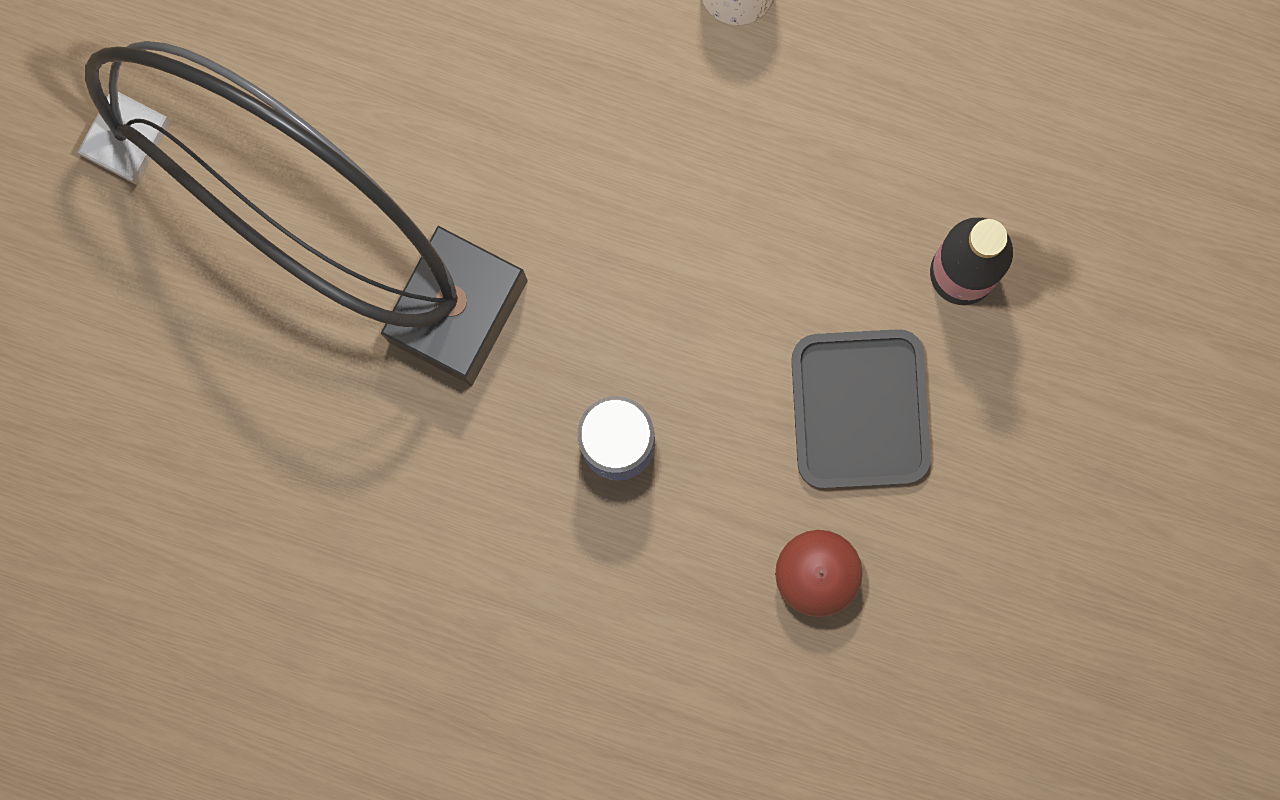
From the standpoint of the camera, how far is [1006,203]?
277.3 cm

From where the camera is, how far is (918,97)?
9.127 feet

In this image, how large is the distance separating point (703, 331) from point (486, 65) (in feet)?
1.023

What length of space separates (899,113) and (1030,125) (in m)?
0.118

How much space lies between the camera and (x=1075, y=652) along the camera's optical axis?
2.738 metres

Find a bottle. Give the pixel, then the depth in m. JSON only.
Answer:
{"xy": [971, 260], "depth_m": 2.589}

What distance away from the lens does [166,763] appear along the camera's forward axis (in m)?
2.740

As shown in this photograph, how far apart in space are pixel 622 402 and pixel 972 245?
0.332 m

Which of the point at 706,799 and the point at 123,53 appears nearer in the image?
the point at 123,53

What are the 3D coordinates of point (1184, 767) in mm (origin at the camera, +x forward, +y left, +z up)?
(2729, -482, -326)

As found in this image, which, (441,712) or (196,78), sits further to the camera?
(441,712)

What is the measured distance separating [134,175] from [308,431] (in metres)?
0.277

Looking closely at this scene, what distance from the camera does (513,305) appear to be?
275.7cm

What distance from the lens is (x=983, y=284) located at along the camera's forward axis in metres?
2.625

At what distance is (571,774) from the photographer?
8.973 ft

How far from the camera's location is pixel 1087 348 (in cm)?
276.1

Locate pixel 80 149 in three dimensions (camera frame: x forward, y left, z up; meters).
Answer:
(2.759, 0.501, 0.224)
